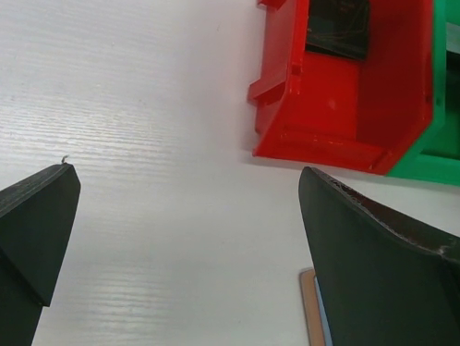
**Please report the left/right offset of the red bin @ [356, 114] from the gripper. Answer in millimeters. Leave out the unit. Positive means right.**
+147

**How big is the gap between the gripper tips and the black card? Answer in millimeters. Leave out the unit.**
272

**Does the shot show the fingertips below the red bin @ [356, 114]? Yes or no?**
yes

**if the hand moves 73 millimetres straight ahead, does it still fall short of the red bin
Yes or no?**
yes

